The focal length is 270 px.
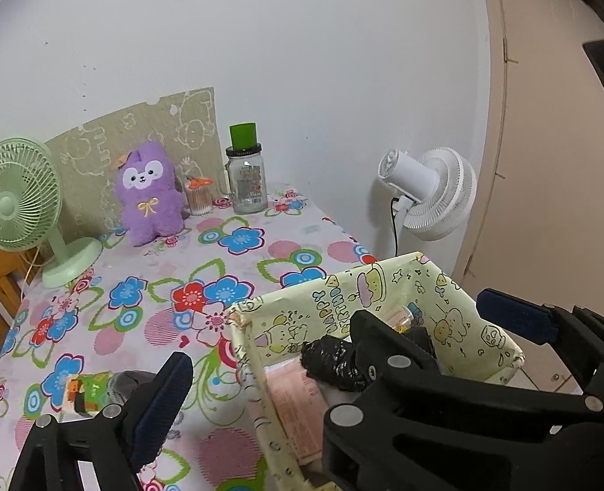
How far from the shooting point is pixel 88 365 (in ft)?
0.792

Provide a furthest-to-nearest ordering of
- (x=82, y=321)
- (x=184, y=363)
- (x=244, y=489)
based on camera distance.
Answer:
(x=82, y=321) → (x=244, y=489) → (x=184, y=363)

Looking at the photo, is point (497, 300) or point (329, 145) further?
point (329, 145)

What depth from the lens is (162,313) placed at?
0.324m

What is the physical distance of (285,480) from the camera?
95 mm

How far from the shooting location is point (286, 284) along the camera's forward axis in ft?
1.209

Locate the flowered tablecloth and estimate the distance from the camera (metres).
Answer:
[199, 255], 0.437 metres

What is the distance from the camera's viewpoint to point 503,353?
159 mm

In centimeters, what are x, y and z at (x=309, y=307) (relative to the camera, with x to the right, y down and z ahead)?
(0.6, 5.2, 22.3)

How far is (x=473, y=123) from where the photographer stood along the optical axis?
0.882 metres

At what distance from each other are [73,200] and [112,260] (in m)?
0.232

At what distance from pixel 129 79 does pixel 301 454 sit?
0.696 metres

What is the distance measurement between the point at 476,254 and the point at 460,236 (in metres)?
0.117

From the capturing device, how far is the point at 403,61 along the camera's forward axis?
657 mm

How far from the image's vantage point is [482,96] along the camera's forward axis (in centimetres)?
82.9

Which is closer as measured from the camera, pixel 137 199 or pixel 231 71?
pixel 137 199

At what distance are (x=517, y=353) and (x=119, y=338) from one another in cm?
43.2

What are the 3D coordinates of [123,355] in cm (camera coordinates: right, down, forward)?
(-22.1, 12.8, 26.1)
